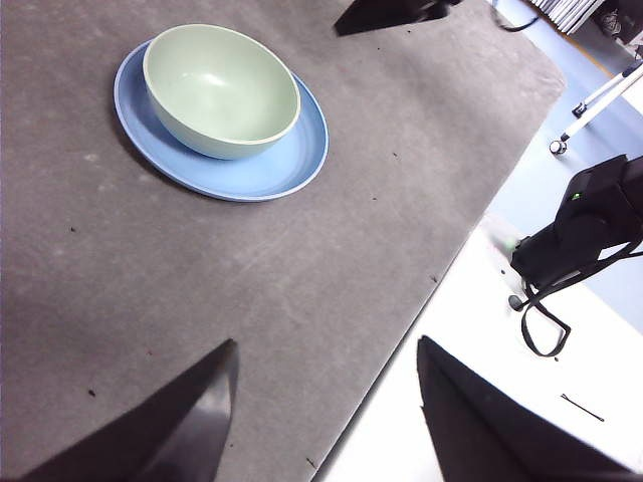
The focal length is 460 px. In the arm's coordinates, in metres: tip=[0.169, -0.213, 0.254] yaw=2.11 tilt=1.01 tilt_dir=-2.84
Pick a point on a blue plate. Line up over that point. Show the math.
Blue plate: at (275, 173)
Spot straight below the gripper: (204, 478)
Gap right in the picture: about 0.025 m
Gap up in the picture: about 0.268 m
Picture right, in the arm's axes = (cos(yaw), sin(yaw)) = (cos(2.11), sin(2.11)) = (-0.513, 0.858)
Picture up, in the arm's axes = (-sin(yaw), cos(yaw)) = (-0.858, -0.513)
Move = gap right * picture right + gap up * picture up = 0.025 * (-0.513, 0.858) + 0.268 * (-0.858, -0.513) = (-0.243, -0.116) m
Target = tip + move = (0.169, -0.213) + (-0.243, -0.116) = (-0.074, -0.329) m
Distance to move = sqrt((-0.243)^2 + (-0.116)^2) = 0.269 m
Already lined up (within 0.02 m)? 0.269 >= 0.02, so no
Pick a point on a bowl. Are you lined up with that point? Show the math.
Bowl: at (222, 92)
Spot straight below the gripper: (204, 478)
Gap right in the picture: about -0.039 m, ignoring height (the point only appears right of the landing spot because of the viewpoint)
Gap up in the picture: about 0.347 m
Picture right, in the arm's axes = (cos(yaw), sin(yaw)) = (cos(2.11), sin(2.11)) = (-0.513, 0.858)
Picture up, in the arm's axes = (-sin(yaw), cos(yaw)) = (-0.858, -0.513)
Move = gap right * picture right + gap up * picture up = -0.039 * (-0.513, 0.858) + 0.347 * (-0.858, -0.513) = (-0.278, -0.211) m
Target = tip + move = (0.169, -0.213) + (-0.278, -0.211) = (-0.109, -0.424) m
Distance to move = sqrt((-0.278)^2 + (-0.211)^2) = 0.349 m
Lined up (within 0.02 m)? 0.349 >= 0.02, so no
